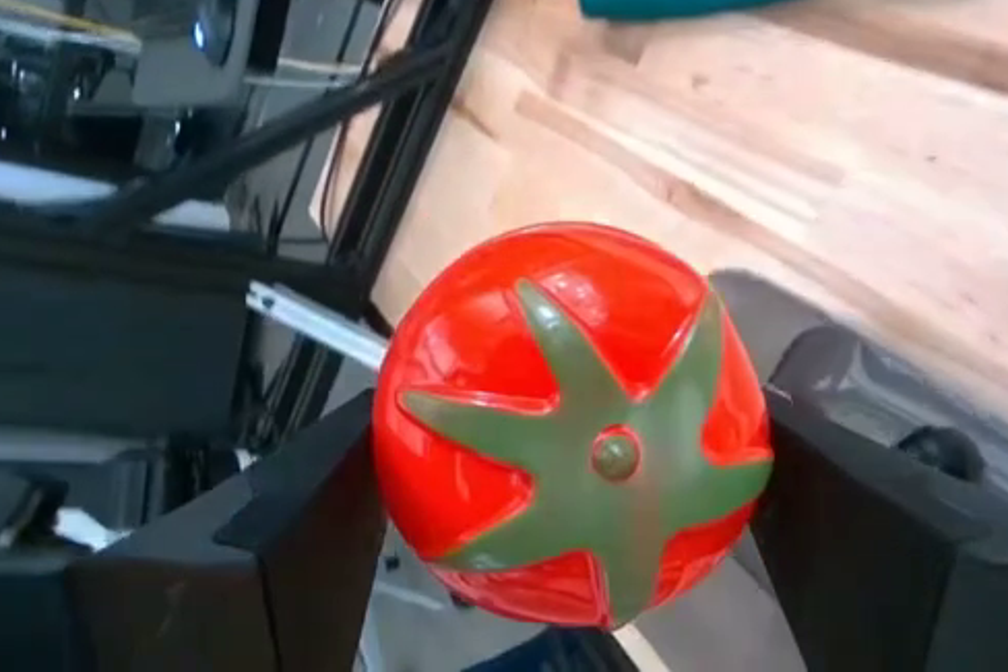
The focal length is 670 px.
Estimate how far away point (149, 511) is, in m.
0.606
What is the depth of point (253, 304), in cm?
56.0
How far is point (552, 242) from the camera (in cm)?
8.8
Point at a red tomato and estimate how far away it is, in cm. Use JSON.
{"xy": [573, 424], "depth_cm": 7.7}
